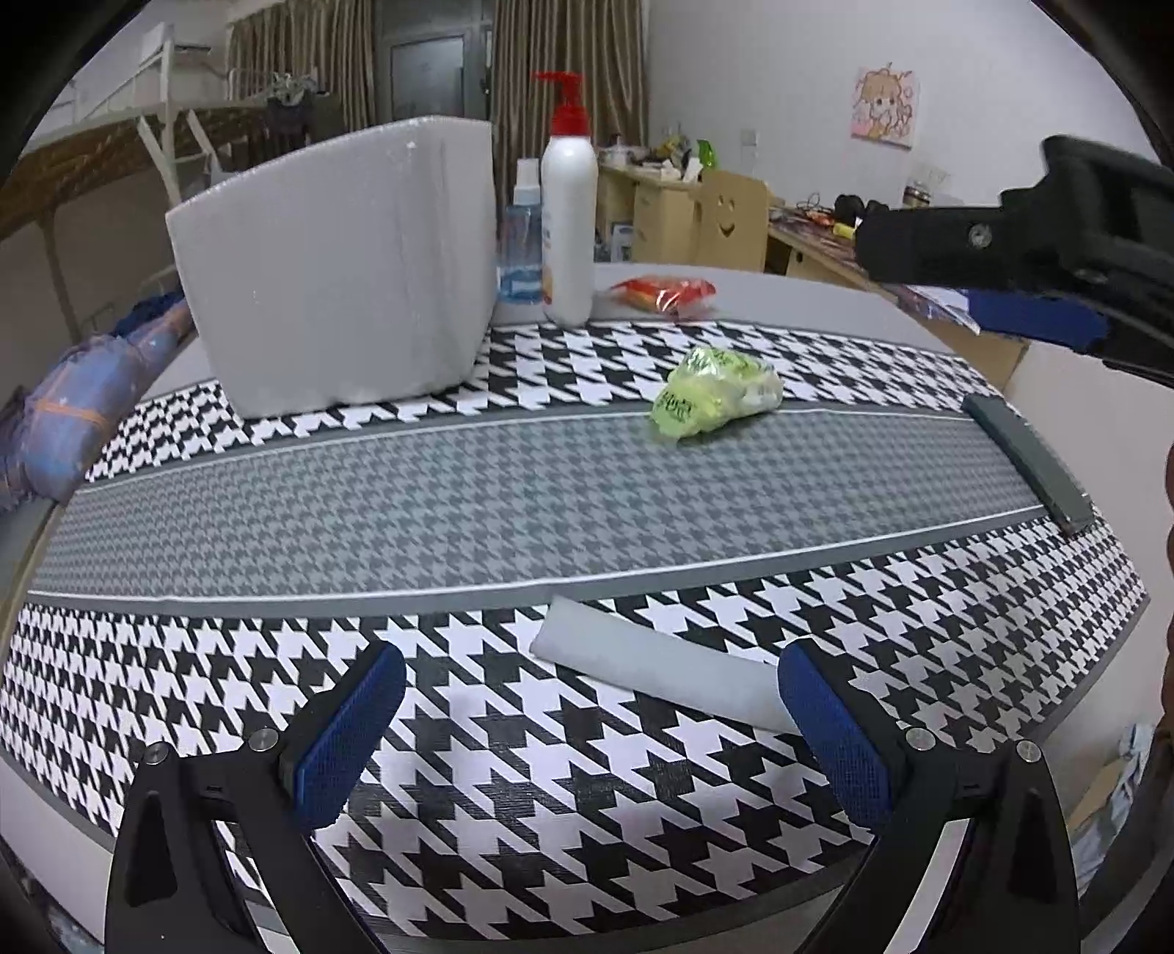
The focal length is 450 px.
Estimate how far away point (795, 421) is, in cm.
25.1
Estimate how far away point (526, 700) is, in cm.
13.8
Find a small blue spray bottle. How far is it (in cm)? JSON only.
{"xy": [522, 250], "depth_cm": 33.0}
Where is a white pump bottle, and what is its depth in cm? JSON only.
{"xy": [569, 221], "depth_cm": 26.1}
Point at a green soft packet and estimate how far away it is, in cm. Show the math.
Pixel: (716, 393)
Opposite edges: (699, 347), (724, 425)
Size in pixels = √((724 − 699)² + (425 − 347)²) = 82 px
Physical size ≈ 4.2 cm
Depth = focal length × physical size / size in pixels = 450 × 4.2 / 82 = 23.0 cm
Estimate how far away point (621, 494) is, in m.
0.203
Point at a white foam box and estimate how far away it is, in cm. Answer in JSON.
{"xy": [338, 265], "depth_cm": 17.8}
